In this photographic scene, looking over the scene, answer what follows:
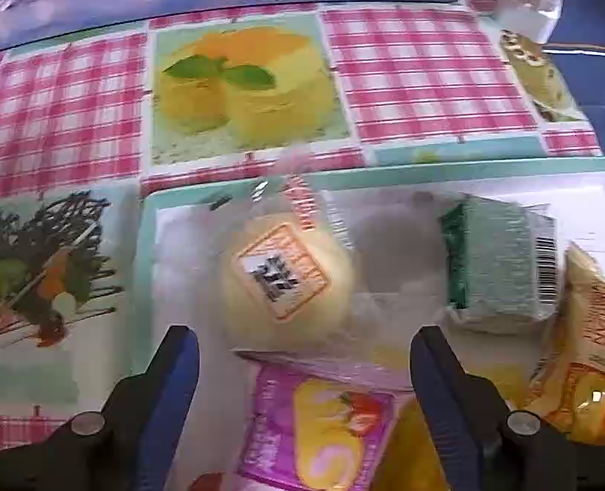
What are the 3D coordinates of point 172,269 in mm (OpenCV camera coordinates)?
(-62, 12, 214)

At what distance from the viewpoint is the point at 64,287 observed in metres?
0.212

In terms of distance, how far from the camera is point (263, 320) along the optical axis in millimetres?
164

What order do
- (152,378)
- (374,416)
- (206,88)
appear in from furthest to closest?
(206,88) → (374,416) → (152,378)

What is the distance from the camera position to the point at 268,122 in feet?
0.834

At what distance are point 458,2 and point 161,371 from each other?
34.6cm

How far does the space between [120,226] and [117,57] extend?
0.424 ft

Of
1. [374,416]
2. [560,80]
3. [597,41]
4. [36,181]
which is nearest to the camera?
[374,416]

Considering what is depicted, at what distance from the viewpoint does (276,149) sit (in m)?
0.247

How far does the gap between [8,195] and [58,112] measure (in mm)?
64

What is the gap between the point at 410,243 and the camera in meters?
0.225

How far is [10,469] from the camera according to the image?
2.57 inches

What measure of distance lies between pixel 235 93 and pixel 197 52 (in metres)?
0.047

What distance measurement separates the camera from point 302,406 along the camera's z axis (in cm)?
13.6

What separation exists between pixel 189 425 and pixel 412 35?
0.280 meters

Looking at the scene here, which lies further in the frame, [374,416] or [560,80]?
[560,80]

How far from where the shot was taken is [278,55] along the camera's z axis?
0.276 metres

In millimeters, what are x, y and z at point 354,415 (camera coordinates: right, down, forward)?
(16, 54, 138)

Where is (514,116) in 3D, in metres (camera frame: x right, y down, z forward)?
(0.138, -0.082, 0.265)

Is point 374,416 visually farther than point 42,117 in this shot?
No

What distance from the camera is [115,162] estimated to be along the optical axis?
0.790ft

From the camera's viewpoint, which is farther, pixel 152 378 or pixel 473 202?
pixel 473 202
